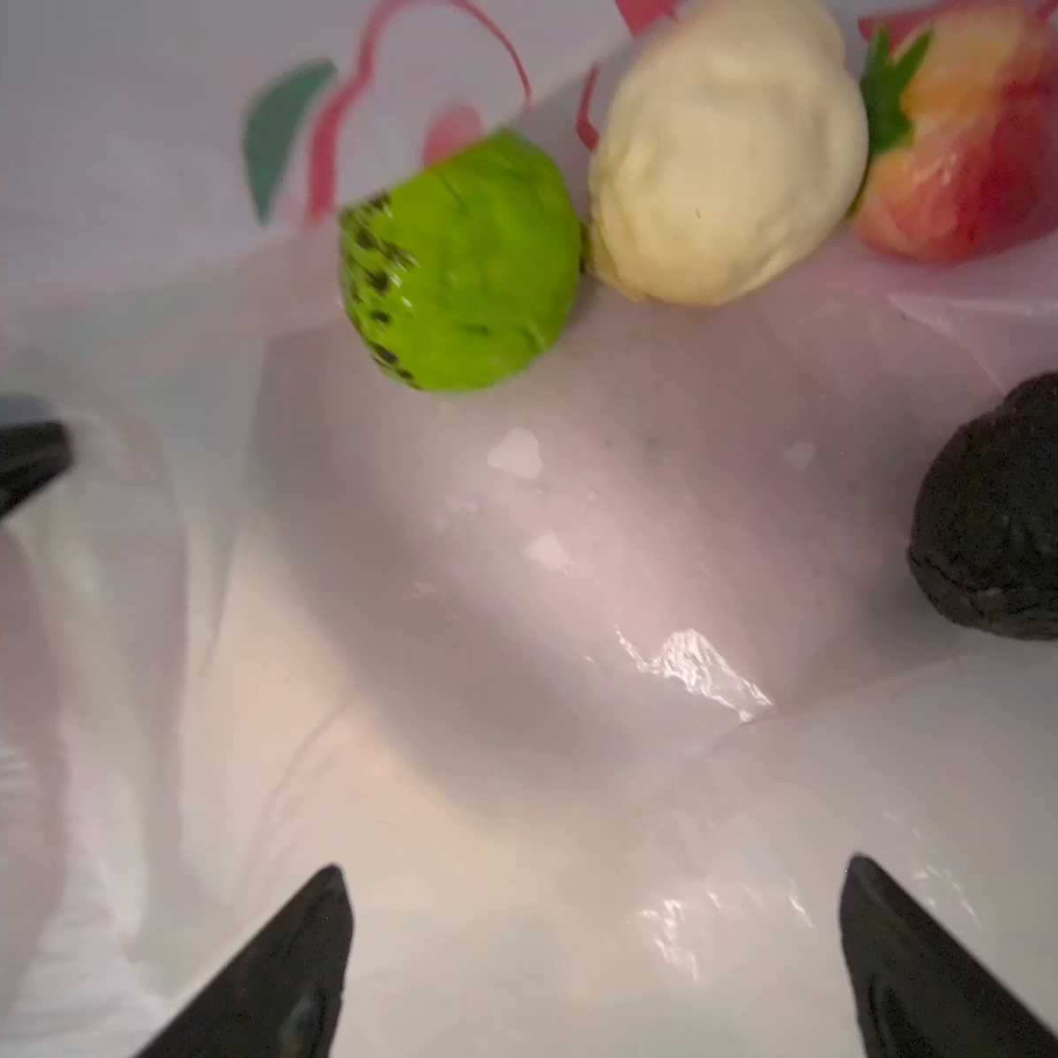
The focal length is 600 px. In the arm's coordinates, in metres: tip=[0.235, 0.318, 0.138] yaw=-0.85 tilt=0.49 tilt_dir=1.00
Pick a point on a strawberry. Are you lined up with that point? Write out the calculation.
Strawberry: pixel (979, 138)
Going straight down, the gripper lands at: (628, 700)
Offset right in the picture ≈ 0.094 m
Offset up in the picture ≈ 0.151 m
Picture right, in the arm's axes = (cos(yaw), sin(yaw)) = (cos(-0.85), sin(-0.85)) = (0.660, -0.751)
Picture up, in the arm's axes = (-sin(yaw), cos(yaw)) = (0.751, 0.660)
Move = offset right × picture right + offset up × picture up = 0.094 × (0.660, -0.751) + 0.151 × (0.751, 0.660) = (0.175, 0.029) m
Goal = tip + move = (0.235, 0.318) + (0.175, 0.029) = (0.410, 0.347) m
Distance to move = √(0.175² + 0.029²) = 0.177 m
Lined up (within 0.02 m)? 0.177 ≥ 0.02, so no
